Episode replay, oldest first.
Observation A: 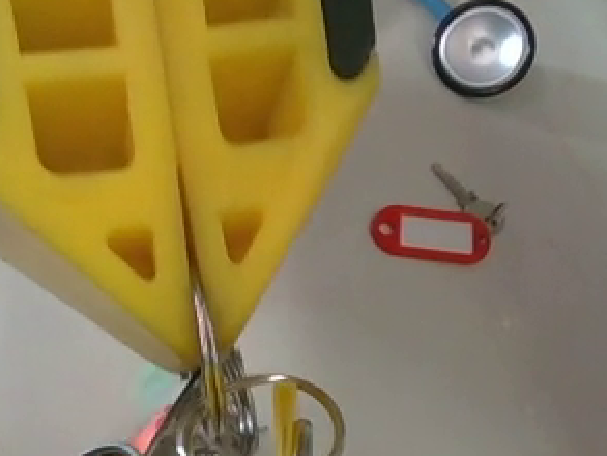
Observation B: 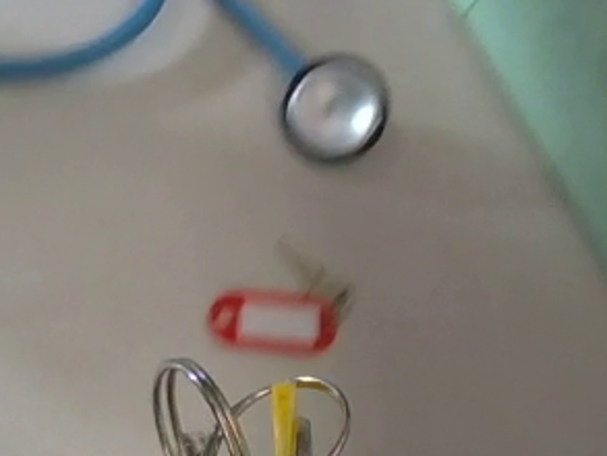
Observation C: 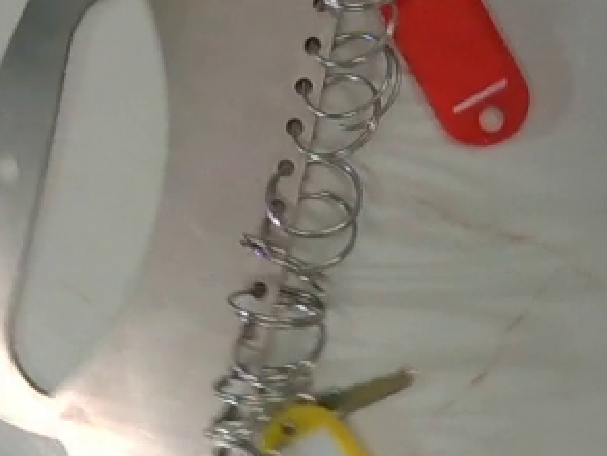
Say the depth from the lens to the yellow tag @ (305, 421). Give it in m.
~0.19 m

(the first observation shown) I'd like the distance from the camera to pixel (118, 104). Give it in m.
~0.09 m

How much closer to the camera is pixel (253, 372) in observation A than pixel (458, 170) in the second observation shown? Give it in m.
0.08 m

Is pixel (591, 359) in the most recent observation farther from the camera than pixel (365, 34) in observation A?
yes

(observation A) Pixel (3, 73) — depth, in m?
~0.08 m

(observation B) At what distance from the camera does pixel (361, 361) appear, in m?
~0.31 m

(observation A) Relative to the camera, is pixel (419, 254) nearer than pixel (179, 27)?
no

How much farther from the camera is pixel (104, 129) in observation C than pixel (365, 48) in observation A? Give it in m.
0.11 m

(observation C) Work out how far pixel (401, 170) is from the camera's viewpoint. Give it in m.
~0.20 m

